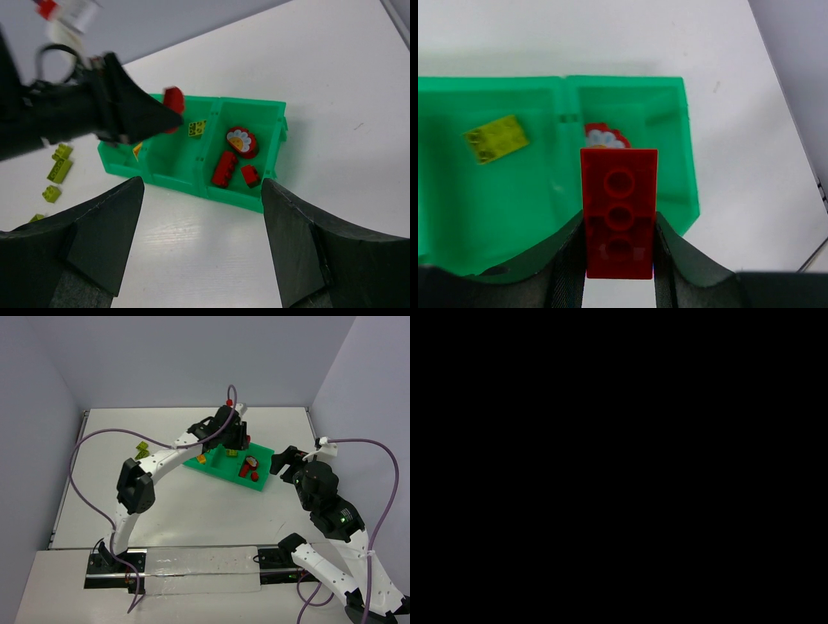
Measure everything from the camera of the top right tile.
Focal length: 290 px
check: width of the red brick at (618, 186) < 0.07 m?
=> yes
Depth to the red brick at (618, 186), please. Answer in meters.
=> around 0.118 m
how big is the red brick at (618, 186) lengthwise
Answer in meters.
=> around 0.057 m
